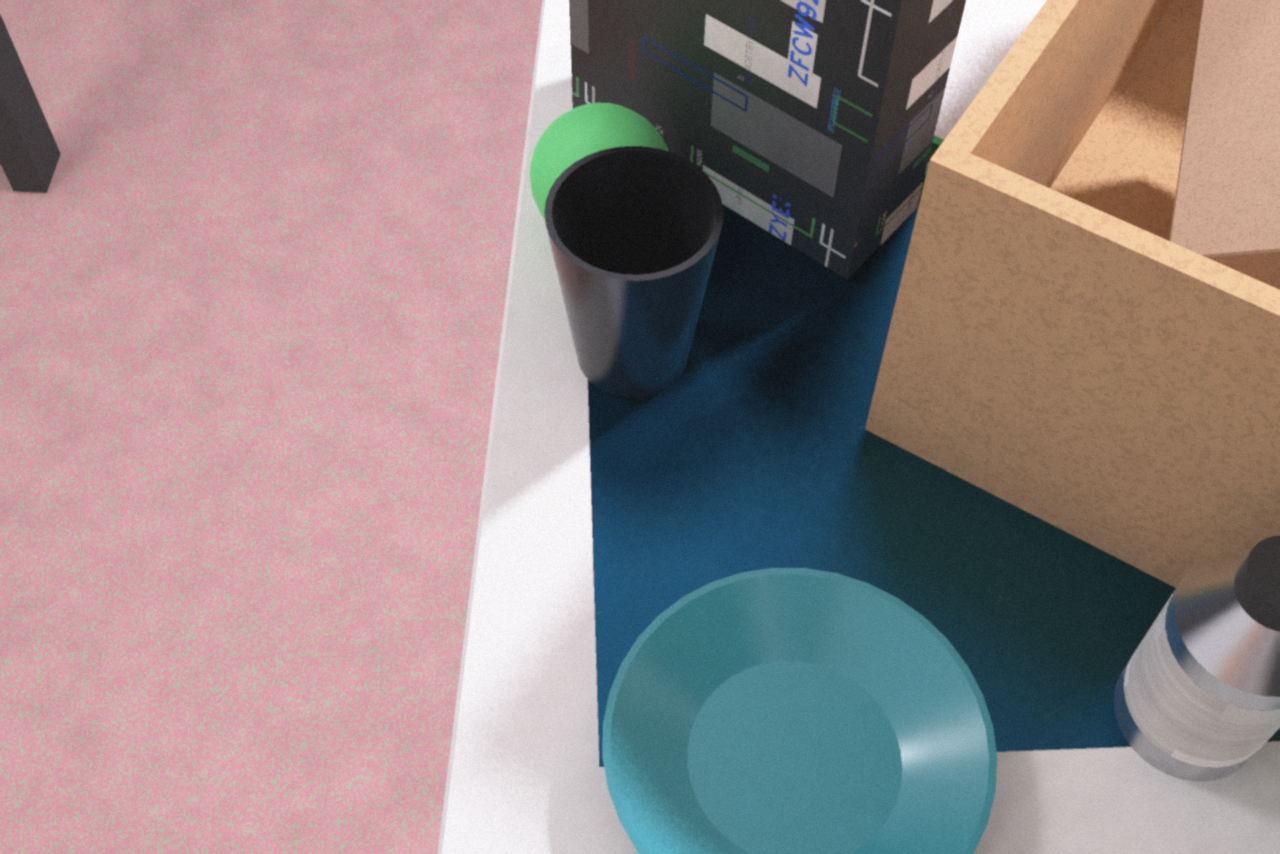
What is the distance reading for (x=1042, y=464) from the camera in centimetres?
62.3

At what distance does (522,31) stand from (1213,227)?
68.75 inches

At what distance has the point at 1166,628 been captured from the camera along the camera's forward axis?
1.789ft

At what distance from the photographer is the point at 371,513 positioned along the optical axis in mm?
1740

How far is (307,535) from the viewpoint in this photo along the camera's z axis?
5.653 ft

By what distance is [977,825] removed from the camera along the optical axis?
55.3 centimetres

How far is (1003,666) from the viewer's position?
0.612 m

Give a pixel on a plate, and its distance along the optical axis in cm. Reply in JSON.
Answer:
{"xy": [797, 725], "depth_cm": 59.3}

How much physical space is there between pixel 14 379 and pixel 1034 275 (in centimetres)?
157.2

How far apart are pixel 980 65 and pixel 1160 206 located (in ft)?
0.414

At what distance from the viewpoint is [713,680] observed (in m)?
0.601

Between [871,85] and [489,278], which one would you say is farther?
[489,278]

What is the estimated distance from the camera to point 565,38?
32.00 inches

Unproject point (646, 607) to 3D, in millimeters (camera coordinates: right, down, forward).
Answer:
(3, 74, 625)

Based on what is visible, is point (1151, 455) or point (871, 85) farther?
point (871, 85)

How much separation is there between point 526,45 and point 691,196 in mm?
1606

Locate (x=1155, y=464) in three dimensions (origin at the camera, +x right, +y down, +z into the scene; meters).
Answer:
(0.198, 0.014, 0.584)
